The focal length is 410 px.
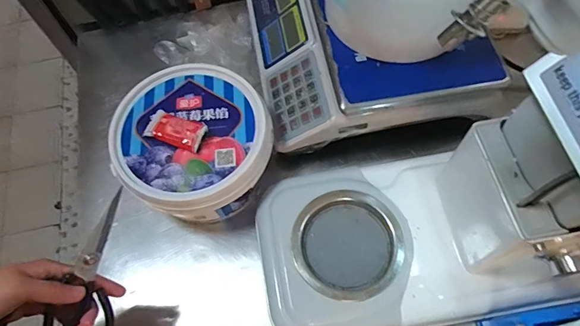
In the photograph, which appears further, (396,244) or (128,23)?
(128,23)

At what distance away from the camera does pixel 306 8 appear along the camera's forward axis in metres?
0.619

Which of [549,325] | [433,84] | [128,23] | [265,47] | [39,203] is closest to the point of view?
[549,325]

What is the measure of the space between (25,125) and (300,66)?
4.527 feet

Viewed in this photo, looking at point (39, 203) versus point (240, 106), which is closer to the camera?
point (240, 106)

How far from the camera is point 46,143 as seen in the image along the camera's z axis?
151.9 cm

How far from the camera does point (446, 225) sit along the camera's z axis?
507 mm

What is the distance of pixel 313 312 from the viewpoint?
492 mm

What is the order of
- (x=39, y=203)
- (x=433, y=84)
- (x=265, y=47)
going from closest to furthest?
(x=433, y=84) < (x=265, y=47) < (x=39, y=203)

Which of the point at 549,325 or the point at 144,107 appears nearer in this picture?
the point at 549,325

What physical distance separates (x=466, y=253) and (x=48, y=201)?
138.6cm

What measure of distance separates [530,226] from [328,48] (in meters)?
0.338

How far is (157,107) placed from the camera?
1.765 ft

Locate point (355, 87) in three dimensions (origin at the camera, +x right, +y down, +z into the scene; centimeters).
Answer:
(8.5, -9.9, 53.3)

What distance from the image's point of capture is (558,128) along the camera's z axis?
0.320m

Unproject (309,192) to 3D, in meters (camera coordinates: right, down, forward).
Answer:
(0.027, 0.040, 0.547)

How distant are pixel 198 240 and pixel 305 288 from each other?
172mm

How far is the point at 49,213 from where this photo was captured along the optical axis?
1.387 meters

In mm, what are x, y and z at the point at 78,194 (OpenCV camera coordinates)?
(-739, 111, 1421)

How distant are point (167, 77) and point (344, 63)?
242 mm

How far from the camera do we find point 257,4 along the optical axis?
693mm

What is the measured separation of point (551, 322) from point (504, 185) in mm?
186

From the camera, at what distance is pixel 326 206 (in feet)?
1.772
